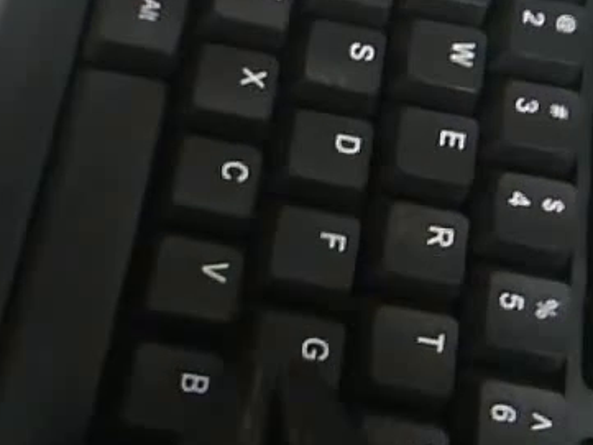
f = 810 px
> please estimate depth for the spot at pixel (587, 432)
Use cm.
13.8 cm
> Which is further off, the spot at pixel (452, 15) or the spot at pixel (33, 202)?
the spot at pixel (452, 15)
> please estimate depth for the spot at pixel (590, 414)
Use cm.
13.9 cm
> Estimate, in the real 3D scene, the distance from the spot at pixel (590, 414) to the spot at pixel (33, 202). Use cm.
10.1 cm
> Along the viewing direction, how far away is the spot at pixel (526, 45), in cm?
15.7 cm
